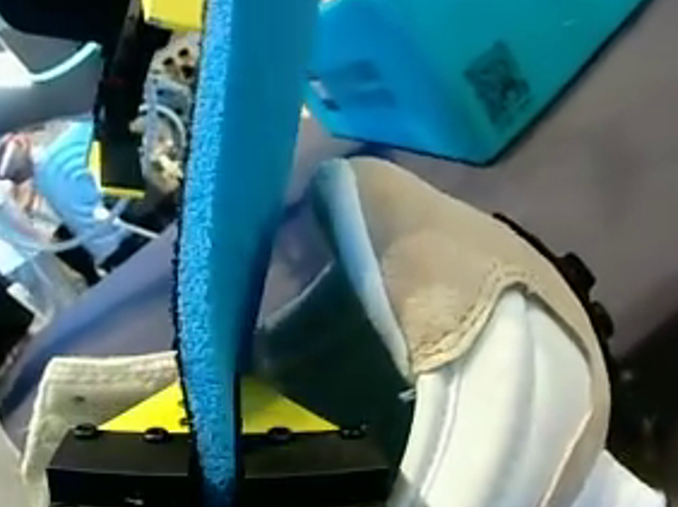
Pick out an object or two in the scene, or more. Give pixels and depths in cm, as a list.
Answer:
- shoe (489,373): 9.5 cm

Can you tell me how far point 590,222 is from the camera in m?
0.22

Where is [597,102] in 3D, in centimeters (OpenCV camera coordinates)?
(17.4, -9.0, 29.0)

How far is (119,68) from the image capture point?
8.76 inches

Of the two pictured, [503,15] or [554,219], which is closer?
[554,219]

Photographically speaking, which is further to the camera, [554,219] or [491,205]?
[491,205]

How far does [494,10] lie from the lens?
11.65 inches

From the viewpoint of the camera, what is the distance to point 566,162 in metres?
0.27

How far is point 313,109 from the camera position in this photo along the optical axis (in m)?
0.61

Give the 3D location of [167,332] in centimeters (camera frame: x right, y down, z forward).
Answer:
(-15.5, 7.5, 44.3)

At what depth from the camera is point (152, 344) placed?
43.8cm

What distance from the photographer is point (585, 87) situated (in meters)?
0.31

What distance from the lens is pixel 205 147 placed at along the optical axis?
0.238 feet

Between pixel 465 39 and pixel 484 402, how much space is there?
0.26 m

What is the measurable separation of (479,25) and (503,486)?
0.936ft

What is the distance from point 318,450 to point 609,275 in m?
0.16

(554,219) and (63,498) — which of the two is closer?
(63,498)

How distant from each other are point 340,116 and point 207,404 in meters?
0.48
